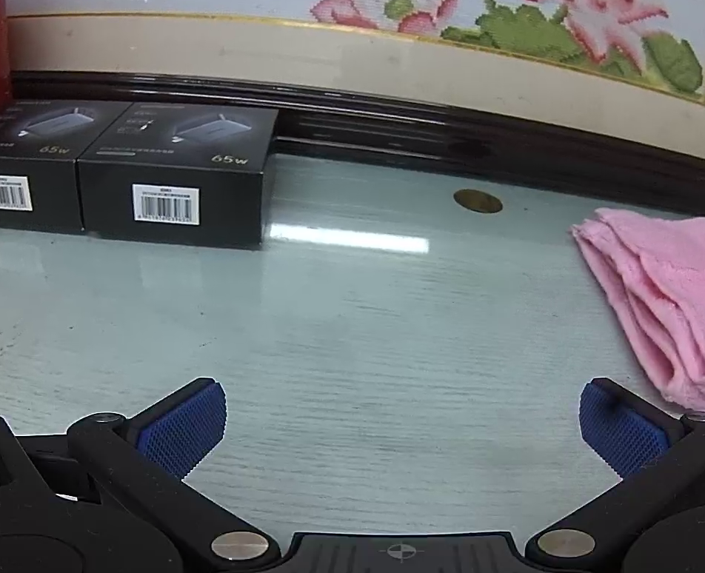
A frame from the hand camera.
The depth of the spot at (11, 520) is 0.057 meters.
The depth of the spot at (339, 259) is 0.293 meters.
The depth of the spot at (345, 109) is 0.373 meters.
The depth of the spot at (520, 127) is 0.374 meters.
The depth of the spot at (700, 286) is 0.249 meters.
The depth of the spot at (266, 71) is 0.369 meters.
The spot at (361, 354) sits 0.235 meters from the camera.
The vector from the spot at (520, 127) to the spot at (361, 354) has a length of 0.231 meters.
